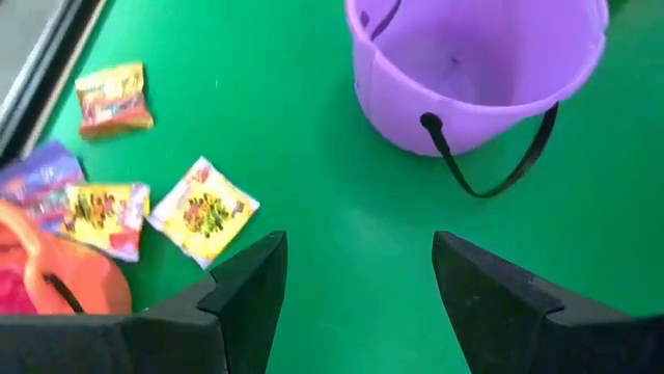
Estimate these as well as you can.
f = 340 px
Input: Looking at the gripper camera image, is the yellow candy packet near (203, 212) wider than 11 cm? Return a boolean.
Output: false
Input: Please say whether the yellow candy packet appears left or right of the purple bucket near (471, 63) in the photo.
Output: left
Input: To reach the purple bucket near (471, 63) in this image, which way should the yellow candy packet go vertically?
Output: up
